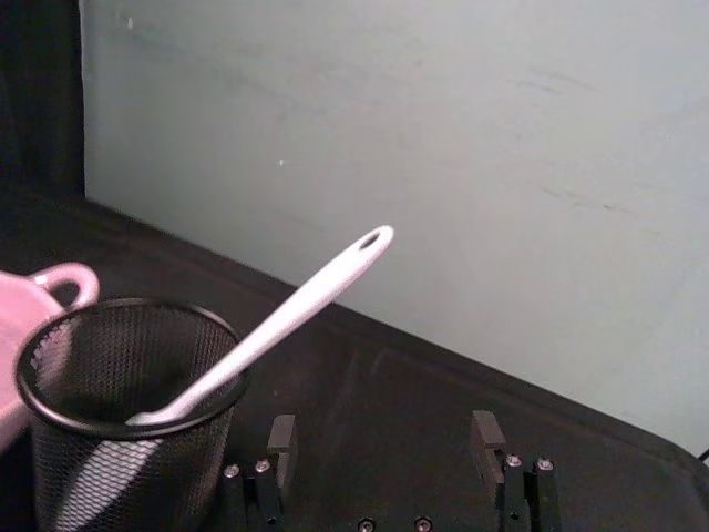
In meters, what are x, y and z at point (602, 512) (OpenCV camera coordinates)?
(0.187, 0.186, 0.326)

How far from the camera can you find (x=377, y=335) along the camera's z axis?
1.398 feet

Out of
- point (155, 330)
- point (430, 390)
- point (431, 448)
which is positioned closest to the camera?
point (155, 330)

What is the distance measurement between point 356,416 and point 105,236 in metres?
0.319

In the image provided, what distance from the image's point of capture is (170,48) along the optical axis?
747 mm

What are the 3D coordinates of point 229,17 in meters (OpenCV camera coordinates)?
(-0.200, -0.402, 0.699)

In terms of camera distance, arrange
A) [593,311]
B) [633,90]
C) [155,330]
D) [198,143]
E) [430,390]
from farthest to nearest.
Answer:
[198,143] → [593,311] → [633,90] → [430,390] → [155,330]

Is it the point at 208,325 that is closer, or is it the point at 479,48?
the point at 208,325

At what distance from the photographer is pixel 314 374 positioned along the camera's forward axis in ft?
1.194

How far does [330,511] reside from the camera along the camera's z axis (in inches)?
10.75

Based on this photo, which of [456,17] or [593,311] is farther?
[593,311]

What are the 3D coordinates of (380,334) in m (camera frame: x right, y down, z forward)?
(0.026, 0.067, 0.429)

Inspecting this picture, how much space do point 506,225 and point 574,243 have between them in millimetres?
105

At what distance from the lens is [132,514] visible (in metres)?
0.175

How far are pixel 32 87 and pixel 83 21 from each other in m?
0.148

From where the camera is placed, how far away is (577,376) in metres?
0.749

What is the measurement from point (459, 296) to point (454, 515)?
494mm

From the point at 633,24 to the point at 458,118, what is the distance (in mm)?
241

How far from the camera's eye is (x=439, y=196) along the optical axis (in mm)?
704

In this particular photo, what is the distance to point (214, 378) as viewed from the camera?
0.188 meters

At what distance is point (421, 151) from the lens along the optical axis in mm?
688

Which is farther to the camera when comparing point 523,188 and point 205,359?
point 523,188

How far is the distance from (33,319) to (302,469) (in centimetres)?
19.6
